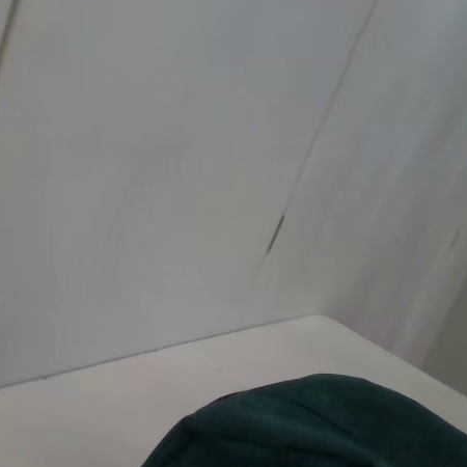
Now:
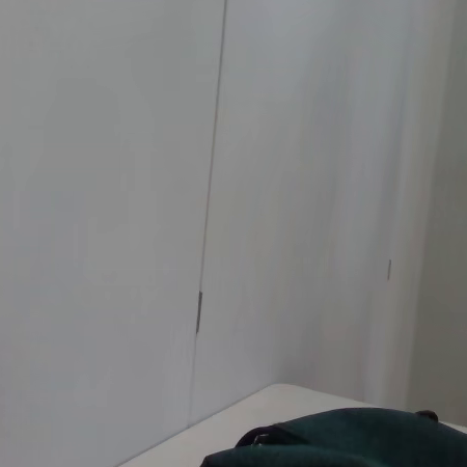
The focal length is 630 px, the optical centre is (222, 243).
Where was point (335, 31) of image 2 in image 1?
out of view
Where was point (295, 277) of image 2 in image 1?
[372, 222]
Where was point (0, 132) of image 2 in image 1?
[167, 21]
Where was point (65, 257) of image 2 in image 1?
[185, 153]
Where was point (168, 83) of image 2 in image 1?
[325, 5]
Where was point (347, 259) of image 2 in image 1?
[425, 218]
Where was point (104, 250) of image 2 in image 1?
[218, 155]
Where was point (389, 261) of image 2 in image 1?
[463, 229]
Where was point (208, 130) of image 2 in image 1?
[345, 60]
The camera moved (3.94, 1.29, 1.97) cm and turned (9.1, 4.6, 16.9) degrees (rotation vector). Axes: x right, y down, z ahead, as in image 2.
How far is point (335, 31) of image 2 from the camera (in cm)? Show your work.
Same point in image 1: out of view, so can't triangulate
Depth by eye: about 86.4 cm
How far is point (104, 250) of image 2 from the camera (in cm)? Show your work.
Same point in image 1: (218, 155)
Lens distortion: small
Corrected for the turn = (218, 155) rotated by (-9.1, -4.6, -16.9) degrees = (157, 266)
Shift in x = 157 - 104 = 53 px
Pixels from centre = 157 - 222 = -65 px
Depth = (focal length * move right - pixels from centre * move ahead) / shift = (630 * 3.94 - (-65) * 1.97) / 53 = (2482.2 - (-128.05)) / 53 = 2610.25 / 53 = 49.2 cm
